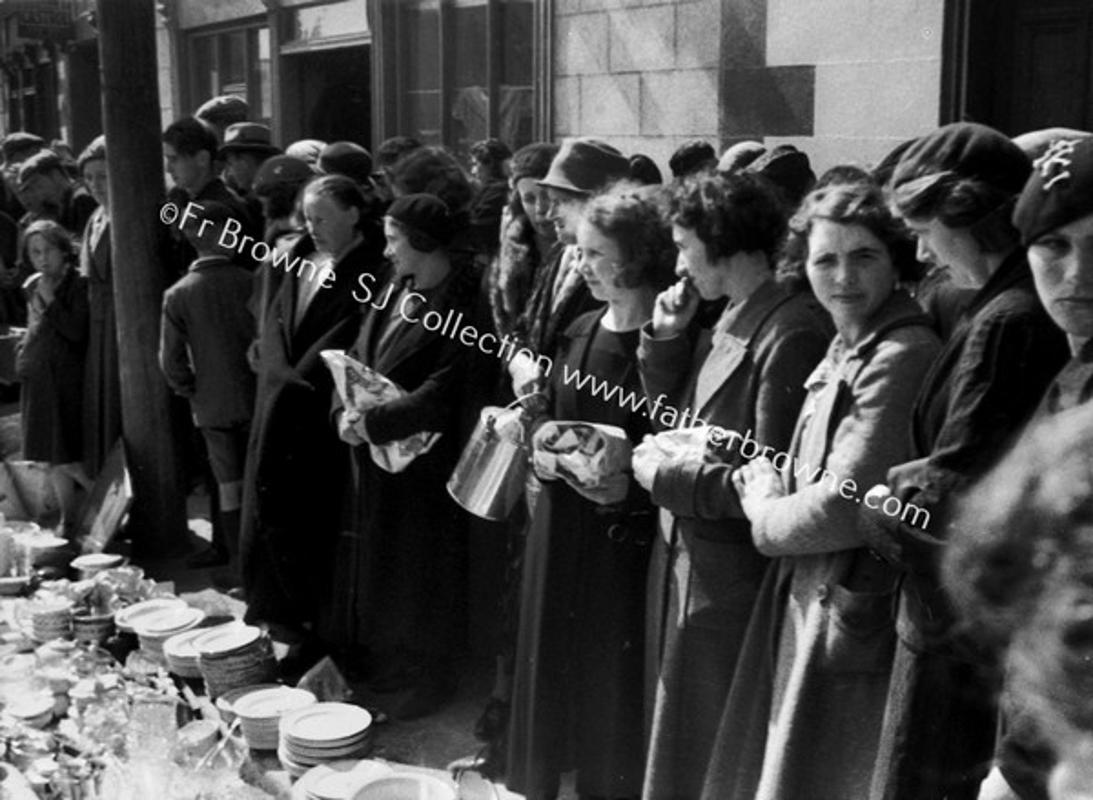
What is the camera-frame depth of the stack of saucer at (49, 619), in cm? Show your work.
Opposite edges: (45, 602), (45, 642)
Physical size across the line of sight ≈ 15.4 cm
Apparent size = 642 - 602 = 40 px
Focal length ≈ 1250 px
Depth = focal length · physical size / apparent size = 1250 · 15.4 / 40 = 481.2 cm
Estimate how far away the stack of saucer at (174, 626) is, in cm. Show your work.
Opposite edges: (142, 652), (195, 607)
Physical size across the line of sight ≈ 26.5 cm
Apparent size = √((195 - 142)² + (652 - 607)²) = 70 px
Depth = focal length · physical size / apparent size = 1250 · 26.5 / 70 = 473.2 cm
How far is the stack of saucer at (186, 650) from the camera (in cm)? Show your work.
Opposite edges: (190, 629), (189, 678)
Physical size across the line of sight ≈ 17.6 cm
Apparent size = √((190 - 189)² + (678 - 629)²) = 49 px
Depth = focal length · physical size / apparent size = 1250 · 17.6 / 49 = 449.0 cm
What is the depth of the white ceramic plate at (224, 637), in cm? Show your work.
Opposite edges: (195, 648), (260, 630)
Physical size across the line of sight ≈ 24.4 cm
Apparent size = √((260 - 195)² + (648 - 630)²) = 67 px
Depth = focal length · physical size / apparent size = 1250 · 24.4 / 67 = 455.2 cm
